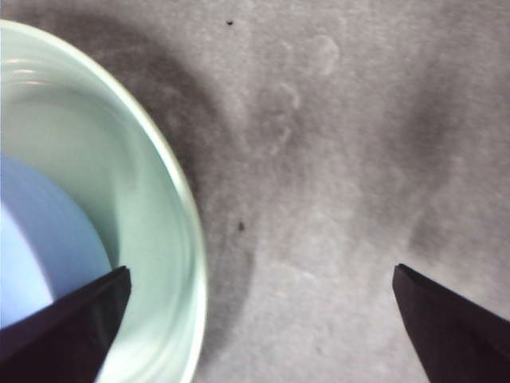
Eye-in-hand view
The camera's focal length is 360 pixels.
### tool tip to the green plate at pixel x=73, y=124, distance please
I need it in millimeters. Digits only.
119

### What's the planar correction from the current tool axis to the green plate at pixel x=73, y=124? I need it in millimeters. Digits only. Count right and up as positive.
-90, 40

